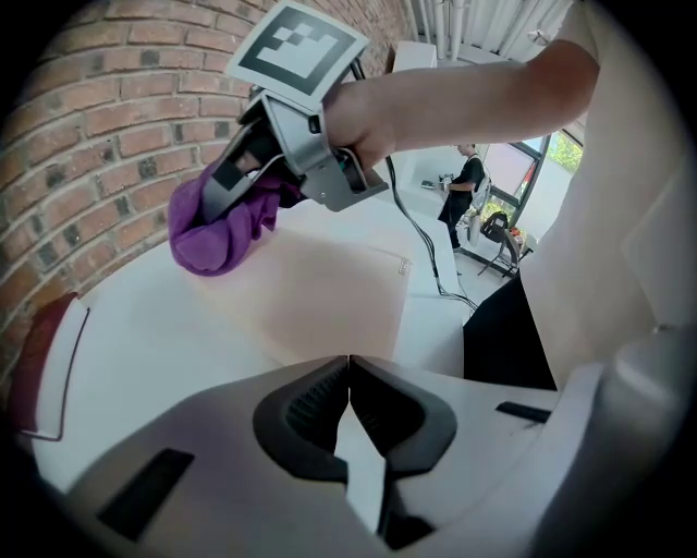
The point at (361, 197) — depth?

Somewhere near 14.4 centimetres.

Length of the straight line joining the point at (423, 197) and the point at (361, 197)?

It comes to 126.8 centimetres.

In this picture, how far from the camera is the point at (283, 414)?

Maybe 4.8 centimetres.

Compare the depth of the point at (318, 373) and the point at (340, 176); which is closer to the camera?

Pretty sure it's the point at (318, 373).

What's the z-distance of the point at (450, 373) from the camera?

The camera is 16.9 centimetres from the point at (450, 373).

Looking at this photo, would you say the point at (225, 217) is nearer to the camera than the point at (423, 197)?

yes

